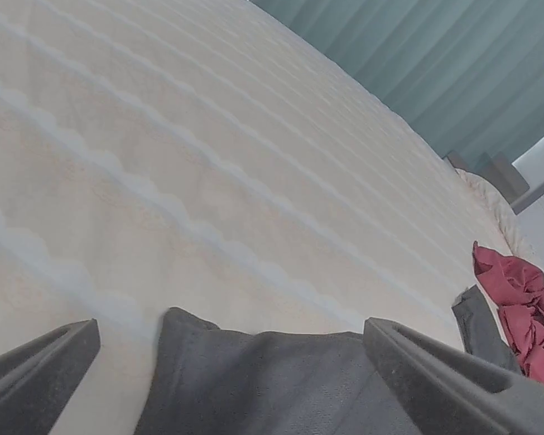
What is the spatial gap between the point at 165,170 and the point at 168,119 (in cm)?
6.6

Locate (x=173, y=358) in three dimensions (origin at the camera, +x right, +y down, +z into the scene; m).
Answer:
(-0.045, 0.068, 0.127)

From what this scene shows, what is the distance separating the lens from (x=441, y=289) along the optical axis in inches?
15.64

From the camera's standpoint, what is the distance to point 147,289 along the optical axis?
0.486 feet

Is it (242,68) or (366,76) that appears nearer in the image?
(242,68)

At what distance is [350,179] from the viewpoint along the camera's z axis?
405 millimetres

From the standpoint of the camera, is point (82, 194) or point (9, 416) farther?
point (82, 194)

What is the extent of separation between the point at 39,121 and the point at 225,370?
19.5 centimetres

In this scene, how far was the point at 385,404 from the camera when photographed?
7.83 inches

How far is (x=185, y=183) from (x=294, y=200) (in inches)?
4.64

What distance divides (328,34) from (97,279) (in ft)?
4.778

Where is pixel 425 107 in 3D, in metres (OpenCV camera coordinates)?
(0.845, -0.564, 1.424)

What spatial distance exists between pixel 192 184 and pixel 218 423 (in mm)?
158

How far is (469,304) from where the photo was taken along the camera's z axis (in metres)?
0.376

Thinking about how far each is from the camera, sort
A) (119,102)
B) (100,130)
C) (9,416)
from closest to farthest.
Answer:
(9,416)
(100,130)
(119,102)

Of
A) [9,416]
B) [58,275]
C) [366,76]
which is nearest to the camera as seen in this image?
[9,416]

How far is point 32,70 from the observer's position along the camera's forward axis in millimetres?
166

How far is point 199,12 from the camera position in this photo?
1.607ft

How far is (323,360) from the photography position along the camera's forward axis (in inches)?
6.85

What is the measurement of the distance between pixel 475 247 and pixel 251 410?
73.8cm

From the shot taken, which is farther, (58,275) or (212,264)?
(212,264)

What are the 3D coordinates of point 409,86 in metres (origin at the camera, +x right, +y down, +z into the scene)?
(0.729, -0.649, 1.353)

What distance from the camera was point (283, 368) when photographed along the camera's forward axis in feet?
0.512
